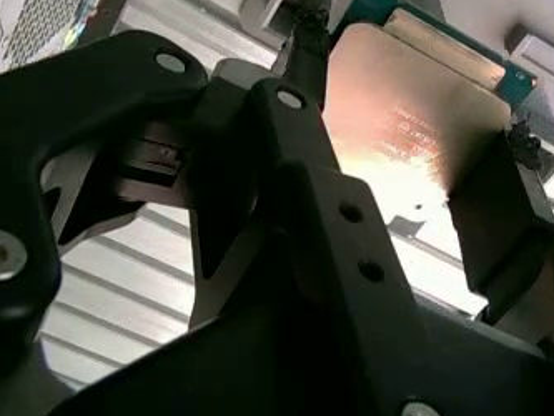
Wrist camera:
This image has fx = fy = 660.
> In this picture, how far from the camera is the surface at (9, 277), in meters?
0.067 meters
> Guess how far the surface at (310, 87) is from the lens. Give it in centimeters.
12.0 centimeters
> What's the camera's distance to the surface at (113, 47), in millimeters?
104 millimeters
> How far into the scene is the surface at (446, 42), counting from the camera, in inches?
5.2 inches
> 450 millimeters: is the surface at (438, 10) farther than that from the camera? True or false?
False
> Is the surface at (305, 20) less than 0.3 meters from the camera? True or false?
True
